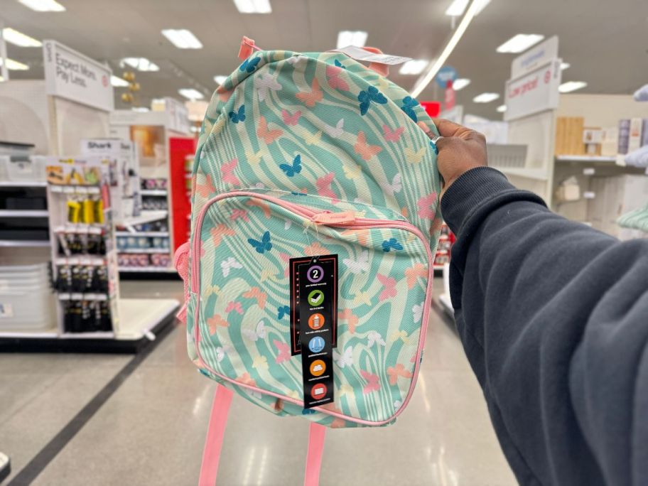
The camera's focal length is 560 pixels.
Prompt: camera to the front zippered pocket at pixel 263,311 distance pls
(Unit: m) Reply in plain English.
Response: 0.619 meters from the camera.

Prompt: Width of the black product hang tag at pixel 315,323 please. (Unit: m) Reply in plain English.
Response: 0.049 meters

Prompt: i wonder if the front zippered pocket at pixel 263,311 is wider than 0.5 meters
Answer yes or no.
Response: no

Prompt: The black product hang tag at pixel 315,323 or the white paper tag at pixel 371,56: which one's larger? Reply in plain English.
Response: Looks like the black product hang tag.

